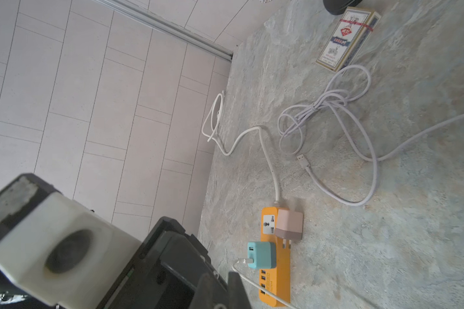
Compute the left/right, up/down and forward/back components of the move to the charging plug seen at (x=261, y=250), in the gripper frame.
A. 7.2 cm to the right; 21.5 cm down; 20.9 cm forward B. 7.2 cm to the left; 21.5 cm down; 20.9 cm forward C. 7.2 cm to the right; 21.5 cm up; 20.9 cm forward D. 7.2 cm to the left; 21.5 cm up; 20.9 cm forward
A.
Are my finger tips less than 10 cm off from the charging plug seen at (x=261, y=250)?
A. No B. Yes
A.
